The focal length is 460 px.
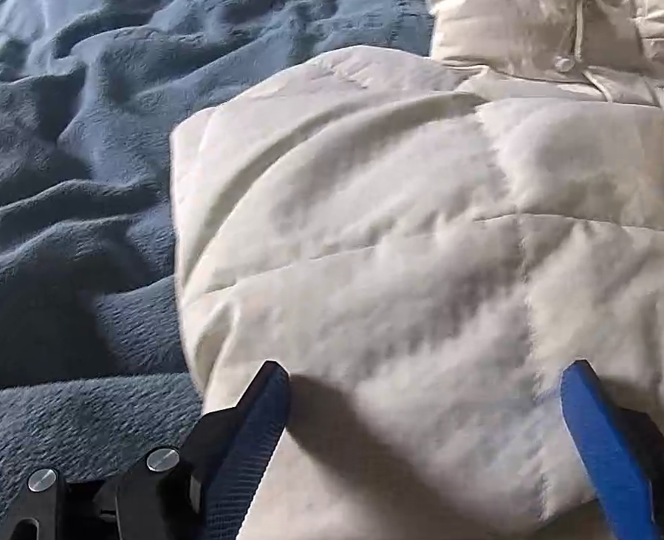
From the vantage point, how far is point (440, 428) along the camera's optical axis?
4.55 inches

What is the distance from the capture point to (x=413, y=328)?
129 mm

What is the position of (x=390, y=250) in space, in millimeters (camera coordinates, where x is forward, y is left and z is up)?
(142, -18, 6)

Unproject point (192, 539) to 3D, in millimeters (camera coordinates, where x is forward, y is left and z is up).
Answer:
(66, 26, -45)

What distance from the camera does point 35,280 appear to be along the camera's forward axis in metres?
0.170

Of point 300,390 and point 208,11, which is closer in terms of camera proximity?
point 300,390

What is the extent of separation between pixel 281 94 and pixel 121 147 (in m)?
0.103

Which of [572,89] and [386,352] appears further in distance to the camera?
[572,89]

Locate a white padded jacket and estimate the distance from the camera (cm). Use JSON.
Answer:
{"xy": [501, 228], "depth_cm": 13.7}

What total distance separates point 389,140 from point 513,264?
0.245 ft

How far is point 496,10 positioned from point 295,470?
27.6 centimetres

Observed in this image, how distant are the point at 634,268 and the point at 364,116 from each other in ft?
0.399

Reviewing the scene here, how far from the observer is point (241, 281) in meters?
0.149

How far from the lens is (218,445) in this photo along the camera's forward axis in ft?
0.277

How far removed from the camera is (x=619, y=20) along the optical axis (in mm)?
229

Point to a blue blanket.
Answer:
(22, 140)

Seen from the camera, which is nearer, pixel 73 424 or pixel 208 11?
pixel 73 424

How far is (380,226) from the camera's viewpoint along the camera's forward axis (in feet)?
0.487

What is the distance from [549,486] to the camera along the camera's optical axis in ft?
0.333
